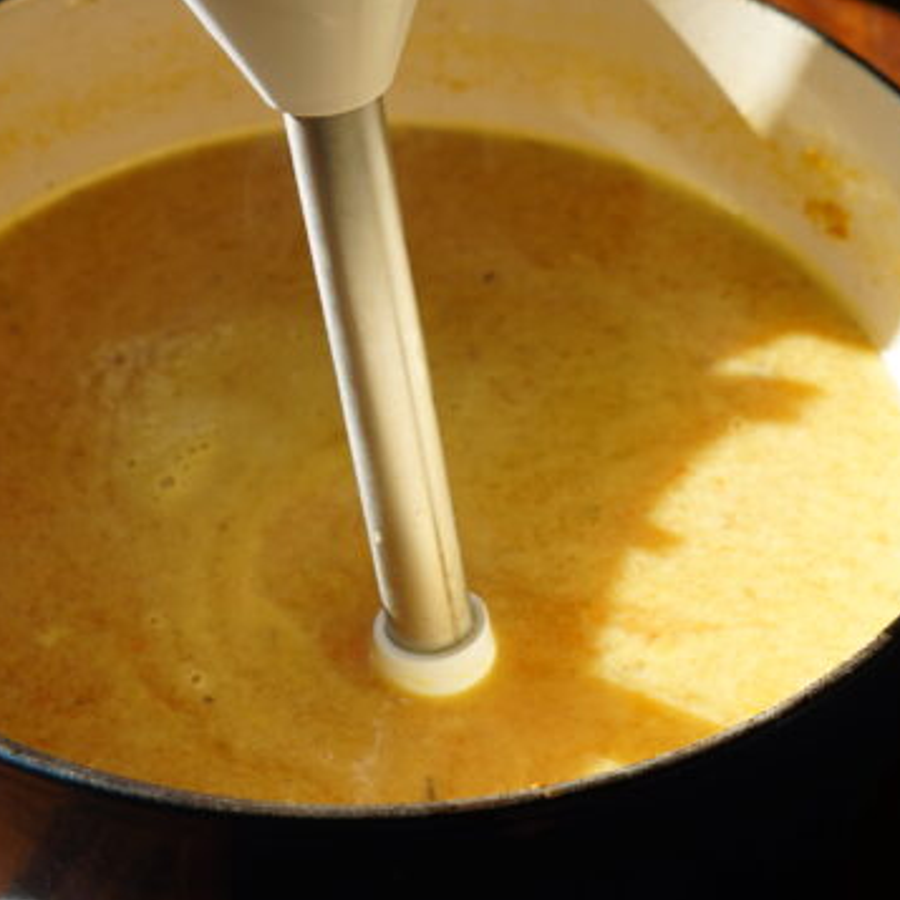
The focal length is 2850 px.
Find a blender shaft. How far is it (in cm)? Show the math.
Location: (379, 371)
Edges: (334, 114), (437, 651)
Apparent span = sqrt((437 - 334)**2 + (651 - 114)**2) = 547 px
Physical span ~ 10.9 cm
Distance from the camera = focal length * physical span / apparent span = 2850 * 10.9 / 547 = 56.8 cm
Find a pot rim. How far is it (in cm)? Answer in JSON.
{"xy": [255, 807], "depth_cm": 49.2}
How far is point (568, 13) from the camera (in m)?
0.773
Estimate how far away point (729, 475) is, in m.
0.707
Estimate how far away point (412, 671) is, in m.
0.640
